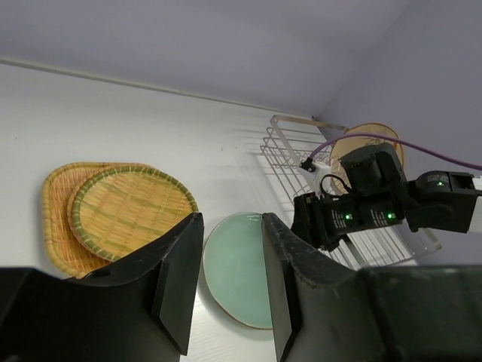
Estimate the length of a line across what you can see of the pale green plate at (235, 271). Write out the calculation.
Actual span: about 18.0 cm
Edges: (230, 216), (240, 321)
Span in the image = sqrt((240 - 230)^2 + (321 - 216)^2) = 105 px
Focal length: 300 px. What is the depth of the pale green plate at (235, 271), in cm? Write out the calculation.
Distance = focal length * actual span / span in the image = 300 * 18.0 / 105 = 51.4 cm
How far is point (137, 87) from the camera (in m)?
0.72
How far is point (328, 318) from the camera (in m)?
0.05
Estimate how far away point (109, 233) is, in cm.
40.0
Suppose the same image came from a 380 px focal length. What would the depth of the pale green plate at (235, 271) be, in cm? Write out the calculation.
Distance = focal length * actual span / span in the image = 380 * 18.0 / 105 = 65.1 cm
